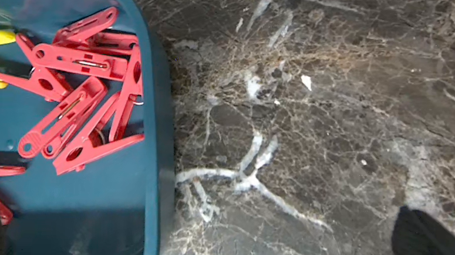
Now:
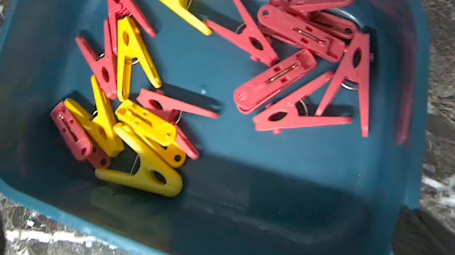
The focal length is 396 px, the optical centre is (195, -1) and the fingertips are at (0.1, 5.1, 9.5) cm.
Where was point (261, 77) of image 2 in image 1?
[47, 119]
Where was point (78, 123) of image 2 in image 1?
out of view
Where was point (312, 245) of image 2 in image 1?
out of view
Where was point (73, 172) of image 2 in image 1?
out of view
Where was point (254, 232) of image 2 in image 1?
out of view
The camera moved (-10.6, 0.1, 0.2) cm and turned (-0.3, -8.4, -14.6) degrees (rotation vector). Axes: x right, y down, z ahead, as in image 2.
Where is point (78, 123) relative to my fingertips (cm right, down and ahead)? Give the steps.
In image 1: out of view, so can't triangulate
Depth ≈ 27.6 cm
Right of the camera ≈ -8.1 cm
Down from the camera ≈ 8.1 cm
Offset = (right, down, depth) - fingertips = (-8.1, 8.1, 27.6) - (0.1, 5.1, 9.5) = (-8.2, 3.0, 18.1) cm
Between the fingers? no
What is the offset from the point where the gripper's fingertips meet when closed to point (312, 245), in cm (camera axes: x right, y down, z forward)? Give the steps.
In image 1: out of view, so can't triangulate
Depth ≈ 22.0 cm
Right of the camera ≈ 6.5 cm
Down from the camera ≈ 12.8 cm
Offset = (right, down, depth) - fingertips = (6.5, 12.8, 22.0) - (0.1, 5.1, 9.5) = (6.4, 7.7, 12.5) cm
Between the fingers? no
